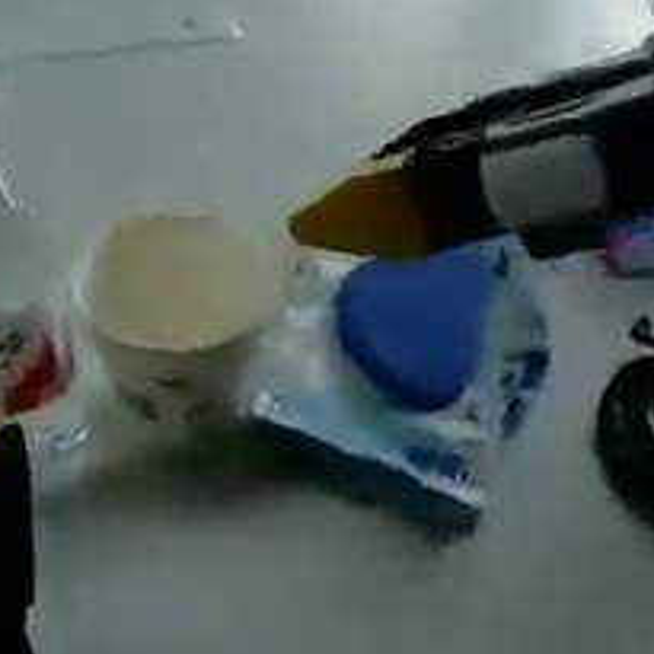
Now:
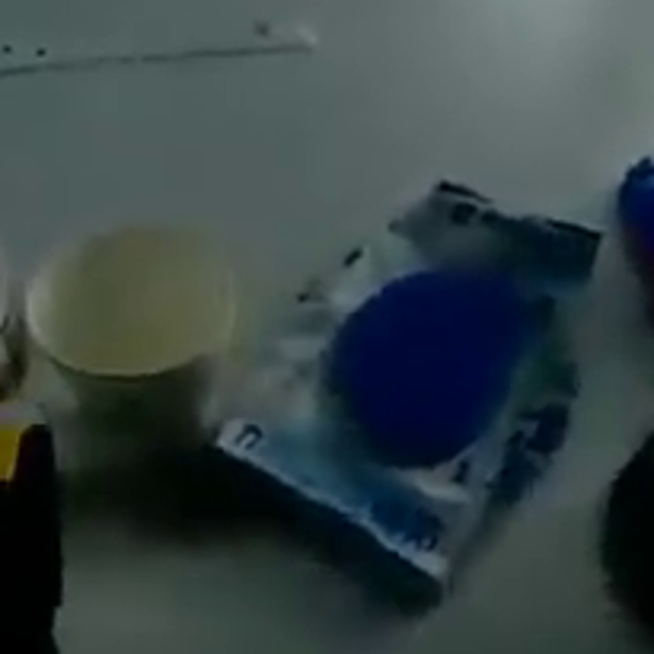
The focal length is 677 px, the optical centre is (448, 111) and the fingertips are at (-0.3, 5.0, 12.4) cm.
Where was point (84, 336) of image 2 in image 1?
[144, 316]
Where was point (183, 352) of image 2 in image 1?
[243, 323]
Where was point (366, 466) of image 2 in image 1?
[387, 417]
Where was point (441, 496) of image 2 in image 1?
[460, 434]
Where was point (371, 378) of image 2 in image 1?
[373, 338]
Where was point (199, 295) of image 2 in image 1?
[239, 266]
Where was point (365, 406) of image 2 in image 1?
[373, 364]
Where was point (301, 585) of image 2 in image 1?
[337, 530]
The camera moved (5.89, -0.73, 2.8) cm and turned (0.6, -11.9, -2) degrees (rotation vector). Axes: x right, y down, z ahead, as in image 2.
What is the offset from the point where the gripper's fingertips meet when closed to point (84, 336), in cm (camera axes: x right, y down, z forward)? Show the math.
Same point in image 1: (144, 316)
Lens distortion: too large to triangulate
Depth by eye ≈ 20.2 cm
Right of the camera ≈ -12.7 cm
Down from the camera ≈ 7.8 cm
From the fingertips = (right, down, depth) - fingertips = (-12.7, 7.8, 20.2) - (-0.3, 5.0, 12.4) = (-12.4, 2.8, 7.8) cm
Between the fingers? no
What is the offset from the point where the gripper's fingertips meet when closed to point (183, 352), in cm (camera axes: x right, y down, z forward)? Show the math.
Same point in image 1: (243, 323)
Lens distortion: noticeable, but triangulation still works here
Without the rotation = (243, 323) rotated by (-0.6, 11.9, 2) degrees = (382, 317)
Disparity in x = 382 - 183 = 199 px
Pixels from centre = 382 - 448 = -66 px
Depth = (focal length * move right - pixels from centre * move ahead) / disparity = (677 * 5.89 - (-66) * 2.8) / 199 = (3987.53 - (-184.8)) / 199 = 4172.33 / 199 = 21.0 cm
Right of the camera ≈ -9.1 cm
Down from the camera ≈ 8.3 cm
From the fingertips = (right, down, depth) - fingertips = (-9.1, 8.3, 21.0) - (-0.3, 5.0, 12.4) = (-8.8, 3.3, 8.6) cm
Between the fingers? no
